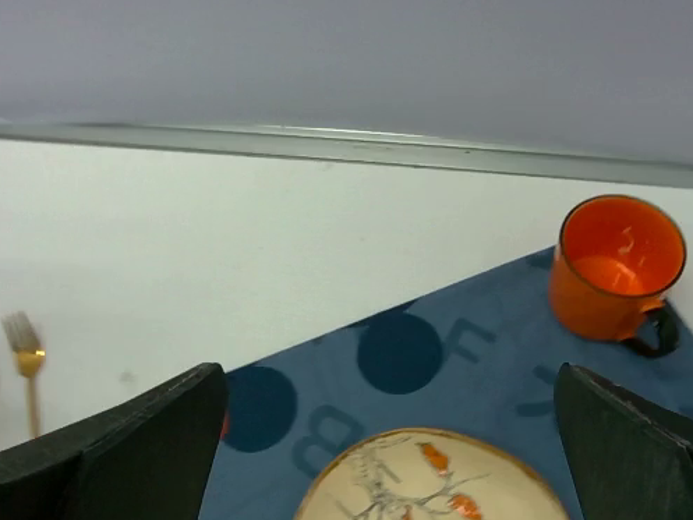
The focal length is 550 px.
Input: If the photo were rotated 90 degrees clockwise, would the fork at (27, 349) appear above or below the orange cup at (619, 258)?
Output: above
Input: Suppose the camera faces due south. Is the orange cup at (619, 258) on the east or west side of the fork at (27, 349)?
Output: west
